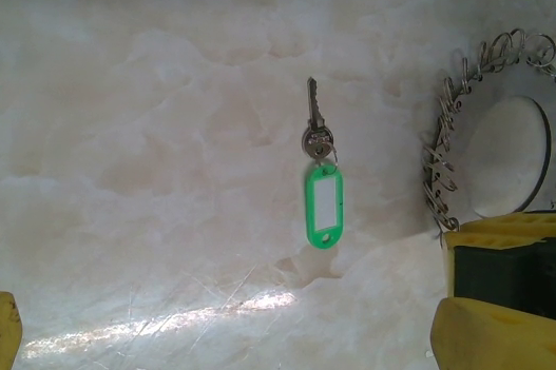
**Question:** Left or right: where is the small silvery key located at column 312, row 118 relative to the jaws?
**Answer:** Should be right.

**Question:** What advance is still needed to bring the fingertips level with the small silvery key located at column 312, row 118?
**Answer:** Estimated 5.5 inches.

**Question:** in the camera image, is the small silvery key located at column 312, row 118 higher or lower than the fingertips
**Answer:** In the camera image, the small silvery key located at column 312, row 118 appears higher than the fingertips.

